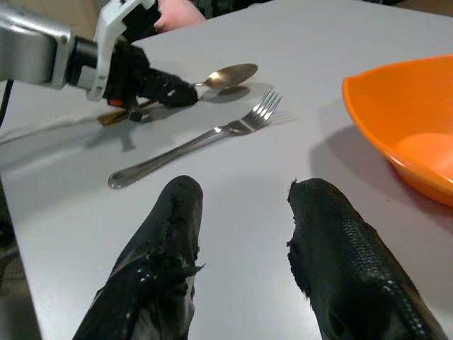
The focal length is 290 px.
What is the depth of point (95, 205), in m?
0.239
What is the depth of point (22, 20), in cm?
23.3
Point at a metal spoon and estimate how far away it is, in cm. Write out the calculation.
Position in the image: (228, 77)
Edges: (222, 69), (228, 88)
Size in pixels = sqrt((228 - 222)^2 + (88 - 69)^2) = 20 px
Physical size ≈ 2.3 cm
Depth = focal length * physical size / size in pixels = 290 * 2.3 / 20 = 33.4 cm
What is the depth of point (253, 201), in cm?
22.9
